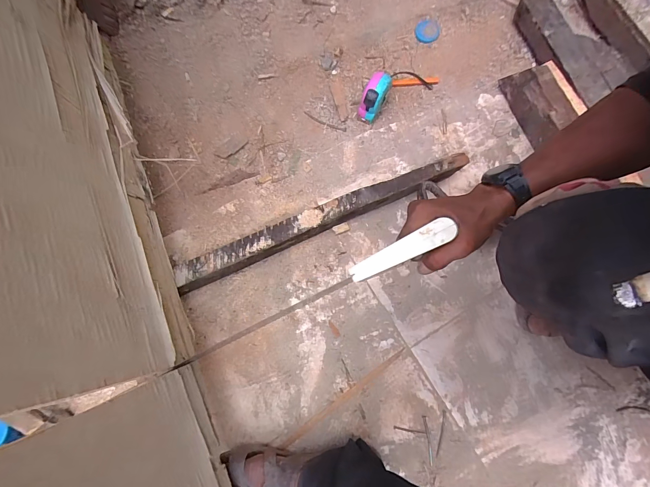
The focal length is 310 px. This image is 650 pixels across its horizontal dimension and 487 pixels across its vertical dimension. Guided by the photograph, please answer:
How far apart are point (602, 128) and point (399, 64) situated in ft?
1.476

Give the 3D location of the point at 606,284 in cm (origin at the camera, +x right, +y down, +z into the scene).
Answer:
(17.7, 2.6, 19.4)

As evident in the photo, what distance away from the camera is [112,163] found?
0.445m

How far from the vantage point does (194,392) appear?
0.408 metres

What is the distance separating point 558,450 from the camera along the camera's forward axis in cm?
49.8

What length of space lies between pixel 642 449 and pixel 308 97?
859 mm

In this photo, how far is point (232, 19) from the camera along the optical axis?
0.682 meters

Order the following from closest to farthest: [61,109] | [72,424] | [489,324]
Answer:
1. [72,424]
2. [61,109]
3. [489,324]

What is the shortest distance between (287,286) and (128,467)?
32.1 centimetres

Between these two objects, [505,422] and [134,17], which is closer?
[505,422]

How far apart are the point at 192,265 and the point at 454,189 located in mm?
497

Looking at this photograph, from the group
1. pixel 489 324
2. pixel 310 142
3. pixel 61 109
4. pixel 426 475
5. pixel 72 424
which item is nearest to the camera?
pixel 72 424

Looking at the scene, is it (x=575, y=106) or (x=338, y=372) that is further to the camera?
(x=575, y=106)

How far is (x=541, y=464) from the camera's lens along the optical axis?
1.613 ft

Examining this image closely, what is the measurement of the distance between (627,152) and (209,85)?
0.693 metres

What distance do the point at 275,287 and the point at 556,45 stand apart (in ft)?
2.444

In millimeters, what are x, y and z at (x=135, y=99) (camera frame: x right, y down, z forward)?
(-385, -294, 629)

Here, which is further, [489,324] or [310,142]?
[310,142]

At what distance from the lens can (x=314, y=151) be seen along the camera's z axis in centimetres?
61.9

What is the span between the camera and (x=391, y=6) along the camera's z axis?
69.6 centimetres

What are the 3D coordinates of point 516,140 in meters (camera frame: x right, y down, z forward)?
(0.390, -0.209, 0.629)

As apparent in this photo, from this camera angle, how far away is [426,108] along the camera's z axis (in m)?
0.642

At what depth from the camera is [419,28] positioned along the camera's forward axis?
0.684m
